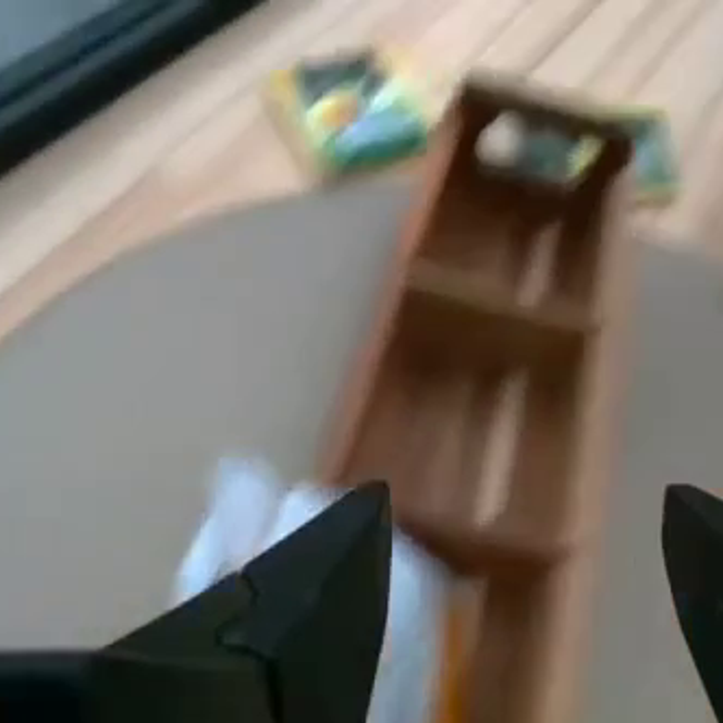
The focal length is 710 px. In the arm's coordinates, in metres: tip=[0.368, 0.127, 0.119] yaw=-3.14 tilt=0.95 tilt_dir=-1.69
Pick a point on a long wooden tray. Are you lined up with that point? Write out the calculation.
Long wooden tray: at (473, 421)
Where the gripper would land if lowered vertically: (434, 688)
Offset right in the picture ~ 0.009 m
Offset up in the picture ~ 0.087 m
Picture right, in the arm's axes = (cos(yaw), sin(yaw)) = (cos(-3.14), sin(-3.14)) = (-1.000, -0.002)
Picture up, in the arm's axes = (-sin(yaw), cos(yaw)) = (0.002, -1.000)
Move = offset right * picture right + offset up * picture up = 0.009 * (-1.000, -0.002) + 0.087 * (0.002, -1.000) = (-0.009, -0.087) m
New position = tip + move = (0.368, 0.127) + (-0.009, -0.087) = (0.359, 0.040) m
Length of the move = sqrt((-0.009)**2 + (-0.087)**2) = 0.087 m
Lined up (within 0.02 m)? 0.087 >= 0.02, so no
